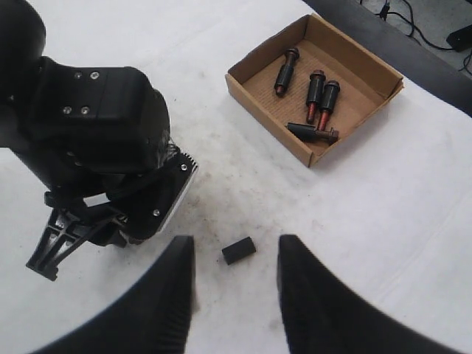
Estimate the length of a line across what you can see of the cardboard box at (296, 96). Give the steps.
Physical span: about 15.7 cm
Opposite edges: (264, 127), (355, 42)
Span in pixels = sqrt((355 - 264)^2 + (127 - 42)^2) = 125 px
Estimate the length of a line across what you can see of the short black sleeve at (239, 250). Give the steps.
Physical span: about 3.5 cm
Opposite edges: (224, 258), (254, 243)
Span in pixels = sqrt((254 - 224)^2 + (258 - 243)^2) = 34 px
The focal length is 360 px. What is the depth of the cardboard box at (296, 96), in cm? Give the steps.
Depth = focal length * physical span / span in pixels = 360 * 15.7 / 125 = 45.2 cm
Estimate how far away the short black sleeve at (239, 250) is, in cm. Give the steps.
Depth = focal length * physical span / span in pixels = 360 * 3.5 / 34 = 37.1 cm
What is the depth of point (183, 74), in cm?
50.1
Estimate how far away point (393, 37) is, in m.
0.51
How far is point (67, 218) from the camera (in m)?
0.31
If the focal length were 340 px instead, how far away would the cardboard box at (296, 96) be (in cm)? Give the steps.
Depth = focal length * physical span / span in pixels = 340 * 15.7 / 125 = 42.7 cm
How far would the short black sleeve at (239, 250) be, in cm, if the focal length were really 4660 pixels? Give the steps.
Depth = focal length * physical span / span in pixels = 4660 * 3.5 / 34 = 479.7 cm
